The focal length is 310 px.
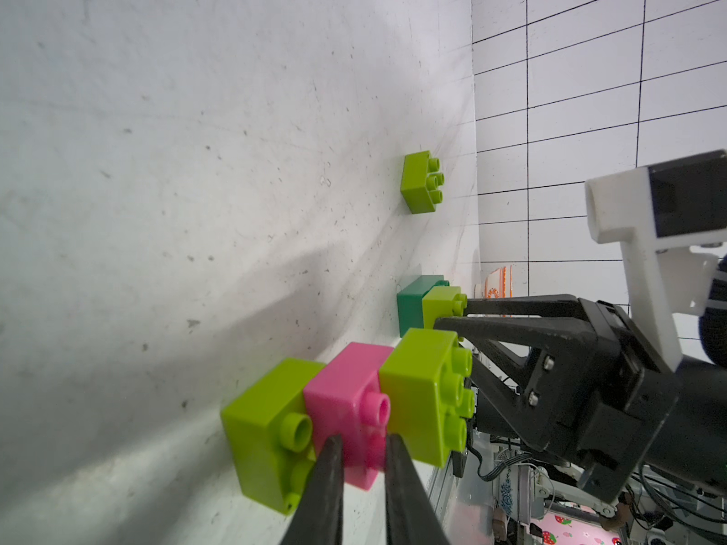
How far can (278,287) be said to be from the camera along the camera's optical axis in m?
0.11

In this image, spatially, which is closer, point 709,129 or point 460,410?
point 460,410

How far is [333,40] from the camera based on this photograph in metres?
0.15

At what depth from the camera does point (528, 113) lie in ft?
1.96

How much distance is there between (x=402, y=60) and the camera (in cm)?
23.5

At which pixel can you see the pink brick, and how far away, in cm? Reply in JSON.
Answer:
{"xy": [343, 392], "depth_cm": 9.1}

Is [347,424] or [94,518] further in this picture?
[347,424]

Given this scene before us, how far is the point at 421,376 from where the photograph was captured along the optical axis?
3.80 inches

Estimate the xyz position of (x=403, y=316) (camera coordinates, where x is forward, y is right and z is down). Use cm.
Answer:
(21.5, 2.8, 2.9)

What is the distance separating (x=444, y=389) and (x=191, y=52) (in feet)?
0.39

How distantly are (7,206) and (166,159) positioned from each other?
3.2 centimetres

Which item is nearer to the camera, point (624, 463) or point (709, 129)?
point (624, 463)

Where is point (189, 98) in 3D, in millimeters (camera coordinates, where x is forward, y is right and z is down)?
(81, -47, -44)

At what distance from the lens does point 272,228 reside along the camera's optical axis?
0.357ft

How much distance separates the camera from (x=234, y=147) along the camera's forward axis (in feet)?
0.31

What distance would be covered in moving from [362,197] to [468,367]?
0.10 m

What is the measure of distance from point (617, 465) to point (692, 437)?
0.04 meters

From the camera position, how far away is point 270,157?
10.8cm
